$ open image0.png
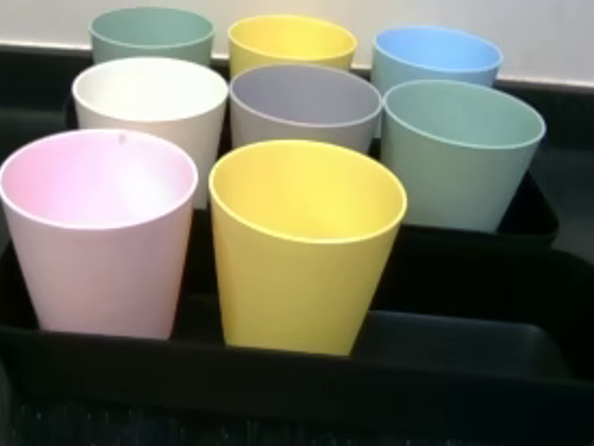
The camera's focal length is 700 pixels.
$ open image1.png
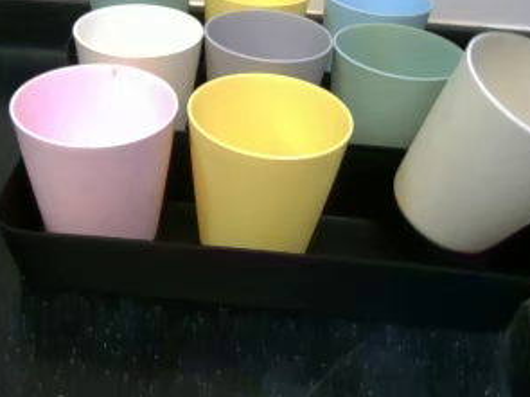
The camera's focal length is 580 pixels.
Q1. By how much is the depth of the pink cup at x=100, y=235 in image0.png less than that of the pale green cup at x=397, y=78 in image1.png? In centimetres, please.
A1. 6.8 centimetres

